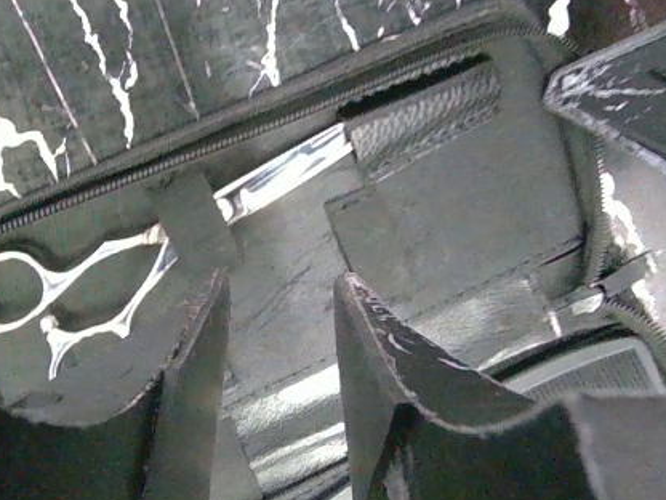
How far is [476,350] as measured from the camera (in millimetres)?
225

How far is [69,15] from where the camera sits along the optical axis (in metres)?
0.183

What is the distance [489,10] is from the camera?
208mm

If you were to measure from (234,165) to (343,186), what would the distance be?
0.119ft

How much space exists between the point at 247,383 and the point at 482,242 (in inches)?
3.67

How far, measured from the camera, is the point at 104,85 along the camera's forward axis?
190 mm

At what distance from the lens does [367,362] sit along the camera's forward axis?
92 mm

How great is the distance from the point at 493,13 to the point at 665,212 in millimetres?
101

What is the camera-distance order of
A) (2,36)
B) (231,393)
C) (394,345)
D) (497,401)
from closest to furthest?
(497,401), (394,345), (2,36), (231,393)

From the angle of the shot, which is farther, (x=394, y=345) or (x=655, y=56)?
(x=655, y=56)

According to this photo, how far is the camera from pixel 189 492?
0.084m

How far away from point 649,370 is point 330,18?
164mm

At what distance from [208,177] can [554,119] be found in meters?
0.119

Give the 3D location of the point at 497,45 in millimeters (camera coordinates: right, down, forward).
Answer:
(55, -69, 209)

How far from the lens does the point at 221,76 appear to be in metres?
0.197

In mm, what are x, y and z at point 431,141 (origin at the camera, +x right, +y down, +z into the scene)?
(32, -36, 207)

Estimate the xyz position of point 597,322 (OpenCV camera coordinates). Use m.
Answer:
(0.093, 0.025, 0.229)

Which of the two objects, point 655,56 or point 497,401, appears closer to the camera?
point 497,401

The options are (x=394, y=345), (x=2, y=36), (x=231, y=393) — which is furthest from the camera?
(x=231, y=393)

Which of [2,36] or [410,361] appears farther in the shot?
[2,36]

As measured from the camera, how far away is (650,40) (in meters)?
0.183

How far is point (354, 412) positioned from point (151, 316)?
0.372ft

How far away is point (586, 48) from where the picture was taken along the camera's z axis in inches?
8.71
